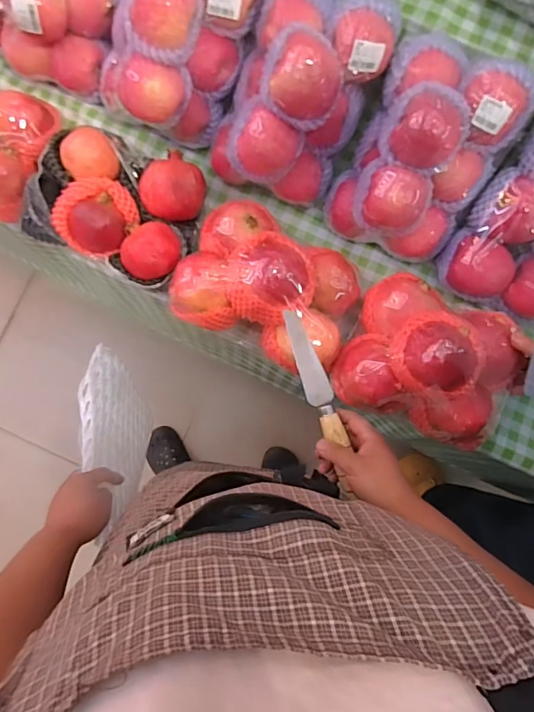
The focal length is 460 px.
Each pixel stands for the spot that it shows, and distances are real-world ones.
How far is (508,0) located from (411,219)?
0.876ft

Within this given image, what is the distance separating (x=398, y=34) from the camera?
569mm

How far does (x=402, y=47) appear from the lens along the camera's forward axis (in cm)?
56.1

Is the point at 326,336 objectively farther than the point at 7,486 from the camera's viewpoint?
No

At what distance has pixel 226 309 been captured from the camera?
0.628 metres

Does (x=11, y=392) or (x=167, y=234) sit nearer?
(x=167, y=234)

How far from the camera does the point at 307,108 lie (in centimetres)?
55.9

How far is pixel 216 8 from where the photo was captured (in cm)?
55.6

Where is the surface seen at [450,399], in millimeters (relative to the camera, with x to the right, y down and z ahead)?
(229, 54, 591)

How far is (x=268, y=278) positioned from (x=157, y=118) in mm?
262

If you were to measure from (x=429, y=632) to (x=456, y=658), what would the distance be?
0.046 ft

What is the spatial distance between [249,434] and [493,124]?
1077 mm

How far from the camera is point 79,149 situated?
2.092 feet

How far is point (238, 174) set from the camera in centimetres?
65.3

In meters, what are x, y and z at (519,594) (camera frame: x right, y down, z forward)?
(0.209, 0.199, 0.392)

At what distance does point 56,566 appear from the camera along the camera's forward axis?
45.7cm

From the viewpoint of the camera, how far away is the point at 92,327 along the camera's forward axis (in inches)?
58.45

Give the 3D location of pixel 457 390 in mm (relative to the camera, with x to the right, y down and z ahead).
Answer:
(234, 43, 583)

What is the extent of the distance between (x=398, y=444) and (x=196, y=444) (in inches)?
23.91

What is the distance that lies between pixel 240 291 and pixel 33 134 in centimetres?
41.2

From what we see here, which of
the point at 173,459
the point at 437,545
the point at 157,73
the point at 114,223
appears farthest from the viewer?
the point at 173,459

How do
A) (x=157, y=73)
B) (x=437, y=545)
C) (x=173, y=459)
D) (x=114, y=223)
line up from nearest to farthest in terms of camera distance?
(x=437, y=545) → (x=157, y=73) → (x=114, y=223) → (x=173, y=459)

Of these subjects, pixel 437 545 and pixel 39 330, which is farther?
pixel 39 330
